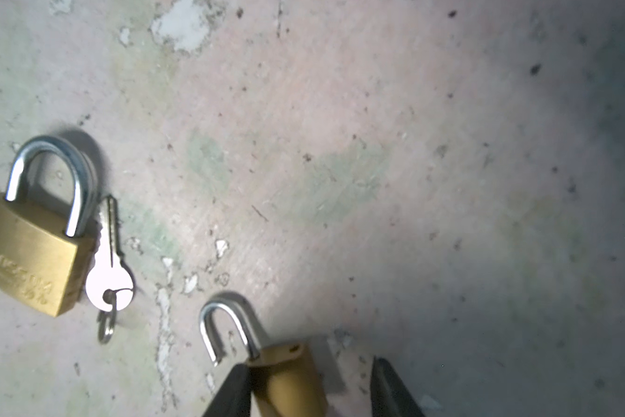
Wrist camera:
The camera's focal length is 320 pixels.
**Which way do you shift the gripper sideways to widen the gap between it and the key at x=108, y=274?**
right

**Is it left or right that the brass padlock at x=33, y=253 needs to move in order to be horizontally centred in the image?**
right

